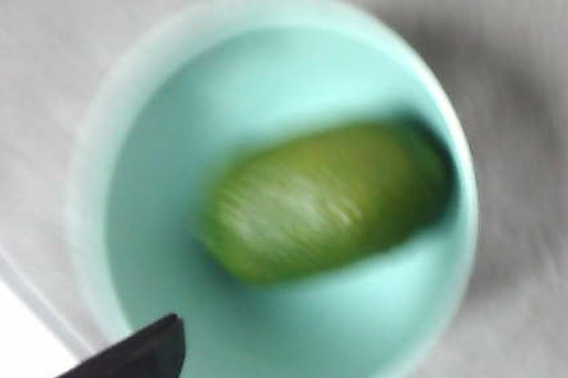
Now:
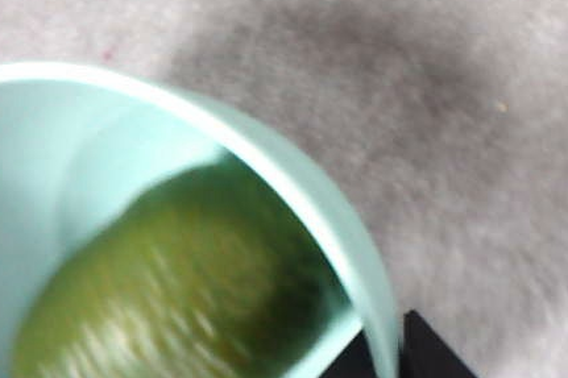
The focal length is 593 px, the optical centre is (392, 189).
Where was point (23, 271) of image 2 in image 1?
[191, 172]
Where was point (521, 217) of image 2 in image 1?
[534, 202]
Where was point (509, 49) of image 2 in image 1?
[544, 88]
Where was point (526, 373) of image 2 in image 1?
[520, 316]
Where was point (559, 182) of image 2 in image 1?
[564, 181]
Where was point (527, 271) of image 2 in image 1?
[533, 241]
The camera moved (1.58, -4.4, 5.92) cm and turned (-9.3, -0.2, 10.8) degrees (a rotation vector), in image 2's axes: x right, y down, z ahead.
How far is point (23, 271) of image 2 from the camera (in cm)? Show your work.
Same point in image 1: (191, 172)
Lens distortion: small
Without the rotation = (191, 172) rotated by (9.3, 0.2, -10.8) degrees = (182, 114)
Shift in x = 182 − 23 = 159 px
Pixels from centre = 182 − 392 = -210 px
Depth = (focal length × move right − pixels from centre × move ahead) / shift = (593 × 1.58 − (-210) × 5.92) / 159 = (936.94 − (-1243.2)) / 159 = 2180.14 / 159 = 13.7 cm
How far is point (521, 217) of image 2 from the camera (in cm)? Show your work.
Same point in image 1: (534, 202)
Lens distortion: small
Without the rotation = (534, 202) rotated by (9.3, 0.2, -10.8) degrees = (529, 78)
Shift in y = 78 − 217 = -139 px
Pixels from centre = 78 − 189 = -111 px
Depth = (focal length × move down − pixels from centre × move ahead) / shift = (593 × (-4.4) − (-111) × 5.92) / (-139) = (-2609.2 − (-657.12)) / (-139) = -1952.08 / (-139) = 14.0 cm
